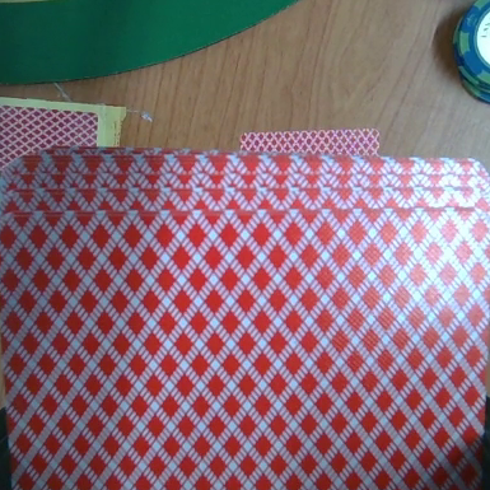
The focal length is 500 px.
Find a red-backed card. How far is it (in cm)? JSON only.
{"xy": [278, 365], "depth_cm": 6.3}
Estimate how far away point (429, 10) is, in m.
0.21
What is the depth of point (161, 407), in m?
0.06
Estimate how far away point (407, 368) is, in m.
0.06
